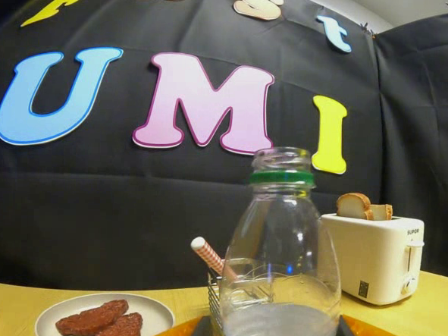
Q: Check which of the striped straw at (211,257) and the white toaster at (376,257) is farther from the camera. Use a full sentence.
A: Seen from the camera, of the striped straw at (211,257) and the white toaster at (376,257) the further one is the white toaster.
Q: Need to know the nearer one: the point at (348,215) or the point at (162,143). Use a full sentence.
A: Weighing the point at (348,215) against the point at (162,143) for camera distance, the nearer is the point at (348,215).
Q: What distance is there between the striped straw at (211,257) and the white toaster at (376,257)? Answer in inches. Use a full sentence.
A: The actual distance between the striped straw at (211,257) and the white toaster at (376,257) is close to 10.5 inches.
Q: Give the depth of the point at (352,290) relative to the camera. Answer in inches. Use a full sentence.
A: The distance from the camera to the point at (352,290) is 13.5 inches.
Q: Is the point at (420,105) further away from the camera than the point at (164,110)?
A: yes
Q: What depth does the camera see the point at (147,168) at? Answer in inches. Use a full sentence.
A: The camera's distance to the point at (147,168) comes out to 20.2 inches.
